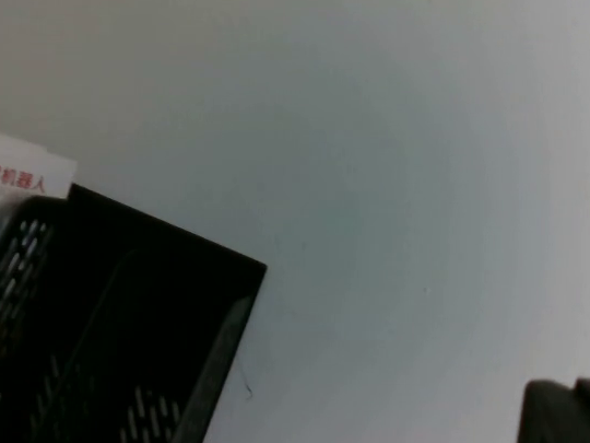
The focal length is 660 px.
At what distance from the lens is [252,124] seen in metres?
0.529

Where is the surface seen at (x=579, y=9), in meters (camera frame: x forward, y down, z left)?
(0.532, -0.168, -0.226)

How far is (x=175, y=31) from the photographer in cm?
53.7

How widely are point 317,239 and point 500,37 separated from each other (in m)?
0.216

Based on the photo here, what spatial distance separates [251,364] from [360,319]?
93 millimetres

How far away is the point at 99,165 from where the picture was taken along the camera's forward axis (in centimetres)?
53.1

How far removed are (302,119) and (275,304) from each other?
0.148 m

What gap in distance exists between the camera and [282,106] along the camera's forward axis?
52.9cm

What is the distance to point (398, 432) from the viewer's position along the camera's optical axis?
51.2 centimetres

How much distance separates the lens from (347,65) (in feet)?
1.738

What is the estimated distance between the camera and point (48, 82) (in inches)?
21.12

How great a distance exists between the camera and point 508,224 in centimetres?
52.0

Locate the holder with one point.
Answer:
(103, 346)

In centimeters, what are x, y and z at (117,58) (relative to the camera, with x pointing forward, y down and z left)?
(53.6, -13.0, 14.2)

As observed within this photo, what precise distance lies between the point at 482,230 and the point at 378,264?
3.38 inches
